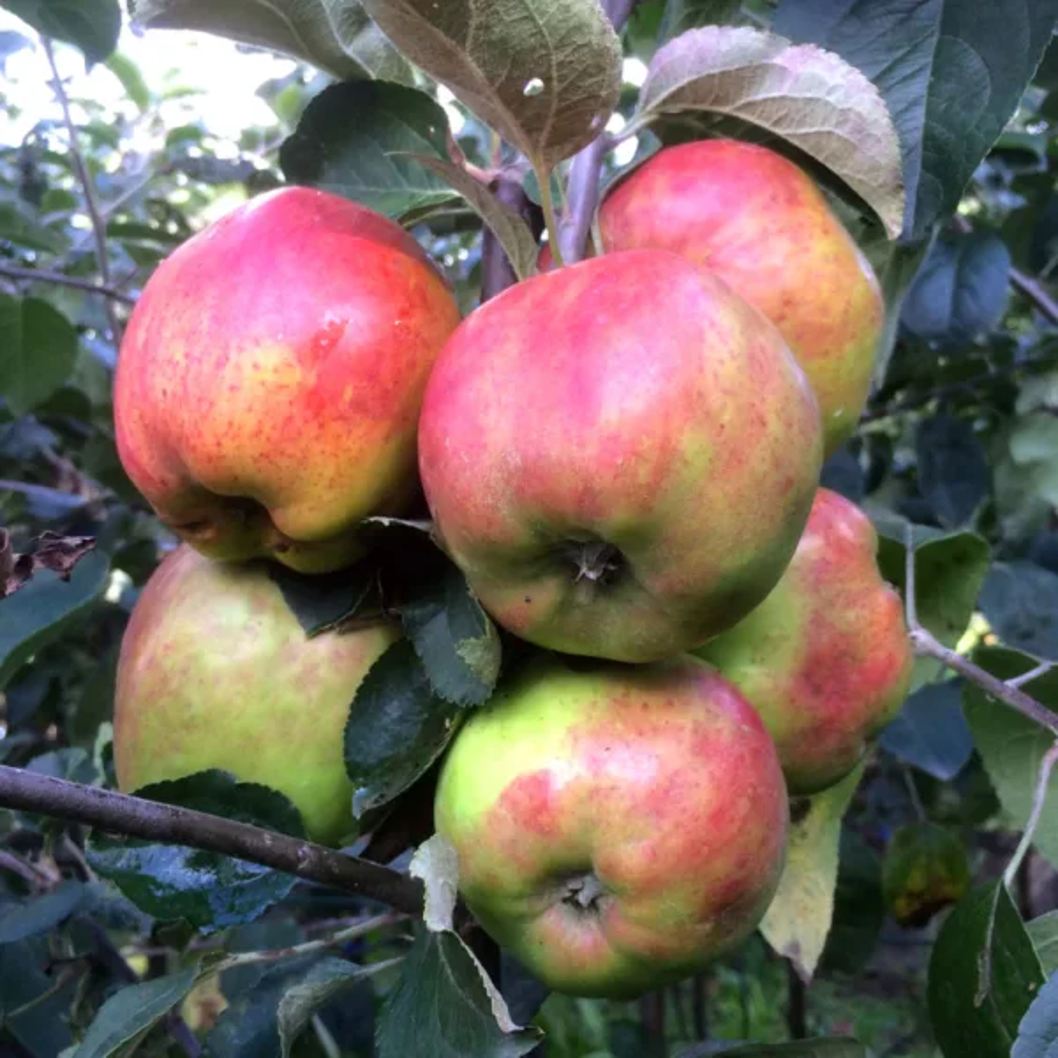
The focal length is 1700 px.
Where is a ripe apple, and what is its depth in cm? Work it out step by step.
Location: (618, 455)
Endpoints: (600, 258), (639, 660)
Size in the image = sqrt((639 - 600)^2 + (660 - 258)^2) = 404 px
Physical size: about 7.3 cm
Distance from the camera = focal length * physical size / size in the image = 1700 * 7.3 / 404 = 30.7 cm
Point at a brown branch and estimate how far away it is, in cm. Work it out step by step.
Location: (83, 187)
Endpoints: (48, 39), (119, 342)
Size in the image = sqrt((119 - 48)^2 + (342 - 39)^2) = 311 px
Physical size: about 10.6 cm
Distance from the camera = focal length * physical size / size in the image = 1700 * 10.6 / 311 = 57.9 cm
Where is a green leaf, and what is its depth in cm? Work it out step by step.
Location: (783, 104)
Endpoints: (660, 48), (900, 161)
Size in the image = sqrt((900 - 660)^2 + (161 - 48)^2) = 265 px
Physical size: about 5.6 cm
Distance from the camera = focal length * physical size / size in the image = 1700 * 5.6 / 265 = 35.9 cm
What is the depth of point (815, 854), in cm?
42.0
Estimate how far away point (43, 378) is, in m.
0.59
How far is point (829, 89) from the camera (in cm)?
35.3
